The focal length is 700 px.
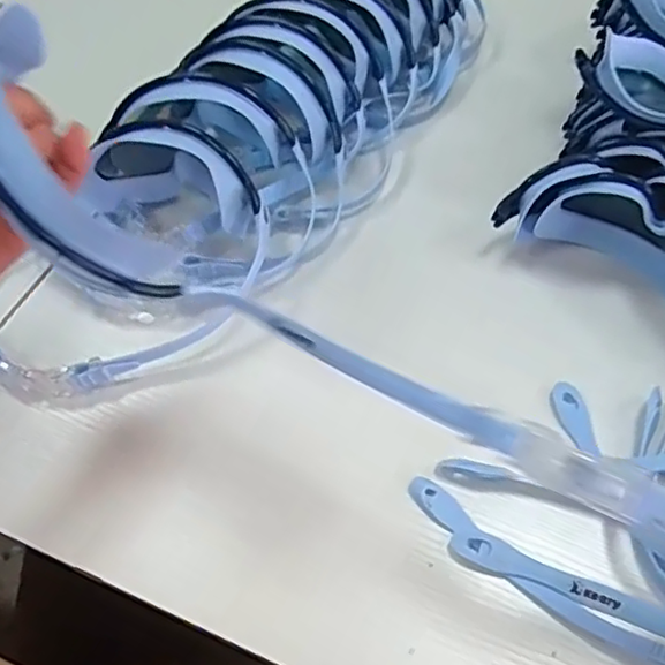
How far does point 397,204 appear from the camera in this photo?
0.520 metres

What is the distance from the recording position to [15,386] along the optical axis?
43.3 centimetres

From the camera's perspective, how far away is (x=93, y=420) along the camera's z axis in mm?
431

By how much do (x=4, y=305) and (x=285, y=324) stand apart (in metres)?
0.251

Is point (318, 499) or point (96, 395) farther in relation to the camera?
point (96, 395)

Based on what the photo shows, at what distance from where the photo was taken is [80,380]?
42.9cm

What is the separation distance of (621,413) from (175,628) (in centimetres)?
76.3

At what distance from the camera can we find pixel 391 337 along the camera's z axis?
0.451 meters

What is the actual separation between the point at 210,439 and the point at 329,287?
0.131m

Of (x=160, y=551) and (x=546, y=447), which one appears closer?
(x=546, y=447)

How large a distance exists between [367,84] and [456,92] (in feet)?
0.286

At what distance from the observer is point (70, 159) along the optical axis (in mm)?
345

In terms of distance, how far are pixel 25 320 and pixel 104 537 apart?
0.554 ft

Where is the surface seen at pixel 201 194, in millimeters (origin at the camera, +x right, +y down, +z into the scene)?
(-98, -104, 534)

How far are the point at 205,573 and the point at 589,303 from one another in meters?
0.292

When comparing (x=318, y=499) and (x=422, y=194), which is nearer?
(x=318, y=499)

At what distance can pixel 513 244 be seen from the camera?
1.586 feet

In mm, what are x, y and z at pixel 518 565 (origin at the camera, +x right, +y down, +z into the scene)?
(95, 119, 352)

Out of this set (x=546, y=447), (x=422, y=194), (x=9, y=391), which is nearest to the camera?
(x=546, y=447)

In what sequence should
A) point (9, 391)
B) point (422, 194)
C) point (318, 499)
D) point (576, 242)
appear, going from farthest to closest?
point (422, 194), point (576, 242), point (9, 391), point (318, 499)

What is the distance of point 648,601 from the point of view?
343mm

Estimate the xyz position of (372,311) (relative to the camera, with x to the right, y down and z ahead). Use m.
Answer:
(0.027, -0.014, 0.464)

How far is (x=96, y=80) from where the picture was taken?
2.734 feet
